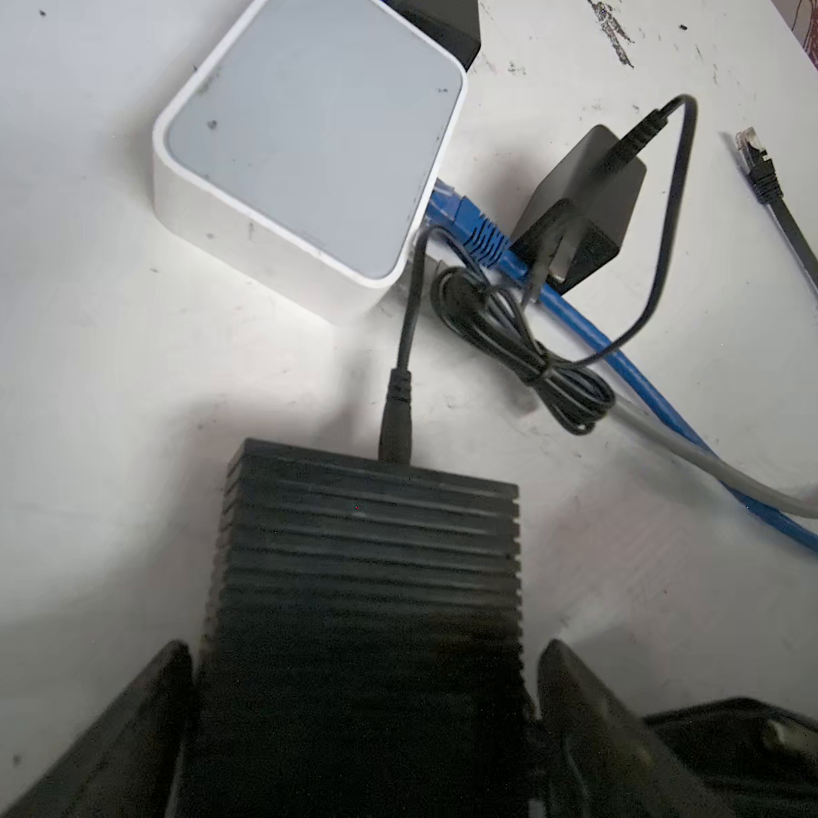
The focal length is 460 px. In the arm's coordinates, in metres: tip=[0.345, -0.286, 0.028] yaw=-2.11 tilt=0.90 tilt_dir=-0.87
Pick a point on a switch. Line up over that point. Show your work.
Switch: pixel (368, 566)
Where the gripper would land: (357, 664)
Error right in the image ≈ -0.002 m
Error up in the image ≈ 0.017 m
Image right, in the arm's axes = (cos(yaw), sin(yaw)) = (cos(-2.11), sin(-2.11)) = (-0.513, -0.858)
Image up, in the arm's axes = (-sin(yaw), cos(yaw)) = (0.858, -0.513)
Move = error right * image right + error up * image up = -0.002 * (-0.513, -0.858) + 0.017 * (0.858, -0.513) = (0.016, -0.007) m
Target = tip + move = (0.345, -0.286) + (0.016, -0.007) = (0.361, -0.293) m
Distance to move = sqrt(0.016^2 + (-0.007)^2) = 0.017 m
Already lined up (within 0.02 m)? 0.017 < 0.02, so yes
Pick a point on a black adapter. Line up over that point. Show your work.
Black adapter: pixel (581, 205)
Where the gripper would land: (357, 664)
Error right in the image ≈ 0.068 m
Error up in the image ≈ 0.118 m
Image right, in the arm's axes = (cos(yaw), sin(yaw)) = (cos(-2.11), sin(-2.11)) = (-0.513, -0.858)
Image up, in the arm's axes = (-sin(yaw), cos(yaw)) = (0.858, -0.513)
Move = error right * image right + error up * image up = 0.068 * (-0.513, -0.858) + 0.118 * (0.858, -0.513) = (0.066, -0.119) m
Target = tip + move = (0.345, -0.286) + (0.066, -0.119) = (0.411, -0.405) m
Distance to move = sqrt(0.066^2 + (-0.119)^2) = 0.136 m
Already lined up (within 0.02 m)? 0.136 >= 0.02, so no
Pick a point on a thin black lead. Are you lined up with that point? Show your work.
Thin black lead: pixel (397, 411)
Where the gripper would land: (357, 664)
Error right in the image ≈ 0.010 m
Error up in the image ≈ 0.051 m
Image right, in the arm's axes = (cos(yaw), sin(yaw)) = (cos(-2.11), sin(-2.11)) = (-0.513, -0.858)
Image up, in the arm's axes = (-sin(yaw), cos(yaw)) = (0.858, -0.513)
Move = error right * image right + error up * image up = 0.010 * (-0.513, -0.858) + 0.051 * (0.858, -0.513) = (0.039, -0.035) m
Target = tip + move = (0.345, -0.286) + (0.039, -0.035) = (0.384, -0.321) m
Distance to move = sqrt(0.039^2 + (-0.035)^2) = 0.052 m
Lined up (within 0.02 m)? 0.052 >= 0.02, so no
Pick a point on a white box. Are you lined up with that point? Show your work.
White box: pixel (311, 142)
Where the gripper would land: (357, 664)
Error right in the image ≈ -0.016 m
Error up in the image ≈ 0.119 m
Image right, in the arm's axes = (cos(yaw), sin(yaw)) = (cos(-2.11), sin(-2.11)) = (-0.513, -0.858)
Image up, in the arm's axes = (-sin(yaw), cos(yaw)) = (0.858, -0.513)
Move = error right * image right + error up * image up = -0.016 * (-0.513, -0.858) + 0.119 * (0.858, -0.513) = (0.110, -0.047) m
Target = tip + move = (0.345, -0.286) + (0.110, -0.047) = (0.455, -0.333) m
Distance to move = sqrt(0.110^2 + (-0.047)^2) = 0.120 m
Lined up (within 0.02 m)? 0.120 >= 0.02, so no
